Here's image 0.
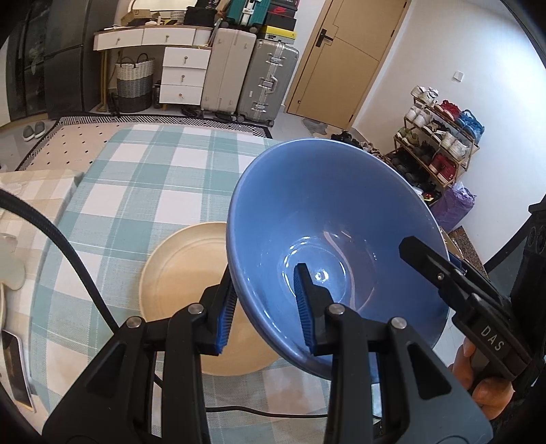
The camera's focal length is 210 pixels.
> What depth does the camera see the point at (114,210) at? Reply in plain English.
Seen from the camera, the point at (114,210) lies at a depth of 359 mm.
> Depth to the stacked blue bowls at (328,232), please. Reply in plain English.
The distance between the camera and the stacked blue bowls at (328,232) comes out to 202 mm.
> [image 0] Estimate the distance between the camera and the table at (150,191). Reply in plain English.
Measured from the camera, the table at (150,191) is 424 mm away.
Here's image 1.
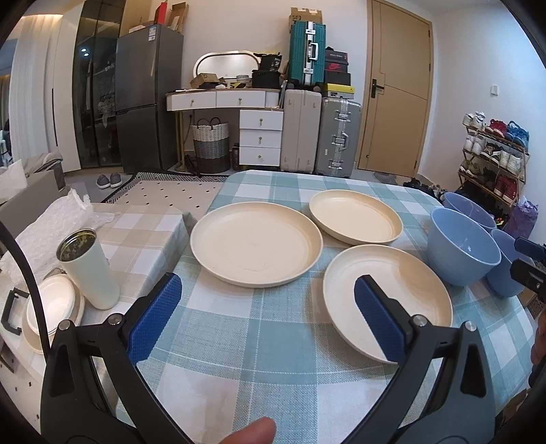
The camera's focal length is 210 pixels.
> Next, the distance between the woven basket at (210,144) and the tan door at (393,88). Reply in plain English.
The woven basket at (210,144) and the tan door at (393,88) sit about 2377 mm from each other.
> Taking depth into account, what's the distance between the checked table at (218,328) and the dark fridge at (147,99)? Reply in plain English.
The 3D distance between the checked table at (218,328) and the dark fridge at (147,99) comes to 2274 mm.
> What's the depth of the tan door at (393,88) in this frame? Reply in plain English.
From the look of it, the tan door at (393,88) is 1989 mm from the camera.
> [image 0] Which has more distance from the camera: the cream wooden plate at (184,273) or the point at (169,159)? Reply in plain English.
Of the point at (169,159) and the cream wooden plate at (184,273), the one with the larger depth is the point at (169,159).
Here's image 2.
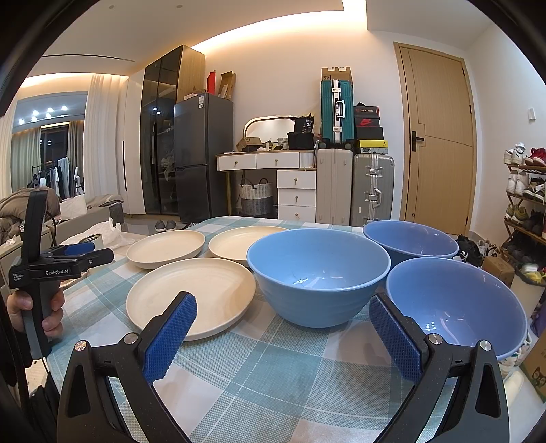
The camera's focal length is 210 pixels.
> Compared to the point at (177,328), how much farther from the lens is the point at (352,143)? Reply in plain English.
With the point at (177,328) set to zero depth, the point at (352,143) sits at 1741 mm.
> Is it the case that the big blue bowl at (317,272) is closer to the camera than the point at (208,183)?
yes
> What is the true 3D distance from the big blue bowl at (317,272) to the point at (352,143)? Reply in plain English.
Taking depth into account, the big blue bowl at (317,272) and the point at (352,143) are 1858 mm apart.
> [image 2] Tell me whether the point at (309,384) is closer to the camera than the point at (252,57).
yes
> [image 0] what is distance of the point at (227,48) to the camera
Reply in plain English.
Measured from the camera, the point at (227,48) is 1367 mm away.
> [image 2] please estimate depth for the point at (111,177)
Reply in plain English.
From the look of it, the point at (111,177) is 2632 mm from the camera.
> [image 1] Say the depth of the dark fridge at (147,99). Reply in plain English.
The distance between the camera and the dark fridge at (147,99) comes out to 1658 mm.
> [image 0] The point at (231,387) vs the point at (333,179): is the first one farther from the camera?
yes
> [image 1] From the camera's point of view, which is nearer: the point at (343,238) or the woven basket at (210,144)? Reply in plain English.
For the point at (343,238) versus the woven basket at (210,144), closer to the camera is the point at (343,238).
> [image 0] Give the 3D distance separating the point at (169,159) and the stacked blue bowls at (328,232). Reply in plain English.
A string stretched from the point at (169,159) to the stacked blue bowls at (328,232) would measure 482 mm.
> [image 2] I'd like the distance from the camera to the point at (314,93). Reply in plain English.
Looking through the camera, the point at (314,93) is about 2017 mm away.
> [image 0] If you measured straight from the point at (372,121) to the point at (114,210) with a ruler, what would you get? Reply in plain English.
A string stretched from the point at (372,121) to the point at (114,210) would measure 3212 mm.
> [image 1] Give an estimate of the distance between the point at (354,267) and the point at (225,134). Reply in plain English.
In the real scene, the point at (354,267) and the point at (225,134) are separated by 2048 mm, point to point.
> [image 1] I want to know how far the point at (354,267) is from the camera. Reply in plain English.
The point at (354,267) is at a depth of 322 mm.
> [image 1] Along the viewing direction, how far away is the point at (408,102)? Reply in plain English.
The distance between the lens and the point at (408,102) is 2032 mm.
